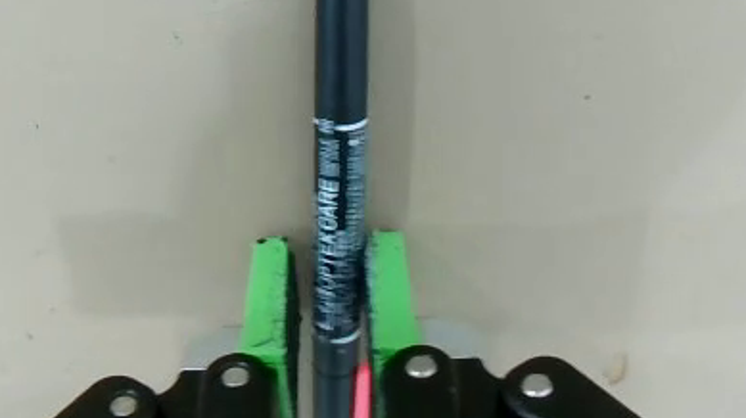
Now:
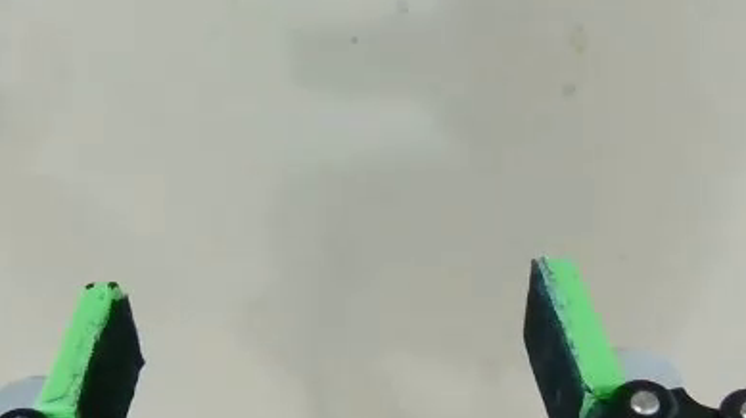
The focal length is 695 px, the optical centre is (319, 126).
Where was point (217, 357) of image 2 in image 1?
out of view
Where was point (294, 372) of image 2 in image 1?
out of view
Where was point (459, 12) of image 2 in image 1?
hidden
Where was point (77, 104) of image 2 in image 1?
out of view
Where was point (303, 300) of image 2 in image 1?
out of view
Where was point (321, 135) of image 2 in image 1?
out of view
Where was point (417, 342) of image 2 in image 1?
out of view
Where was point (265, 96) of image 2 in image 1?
out of view
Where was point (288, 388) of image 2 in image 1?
out of view
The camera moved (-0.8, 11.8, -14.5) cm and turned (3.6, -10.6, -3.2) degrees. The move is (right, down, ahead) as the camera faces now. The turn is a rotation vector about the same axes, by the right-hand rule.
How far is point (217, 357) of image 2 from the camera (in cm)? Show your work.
In image 1: out of view, so can't triangulate
Depth by eye ≈ 39.0 cm
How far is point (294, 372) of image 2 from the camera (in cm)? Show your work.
In image 1: out of view, so can't triangulate
Depth by eye ≈ 38.2 cm
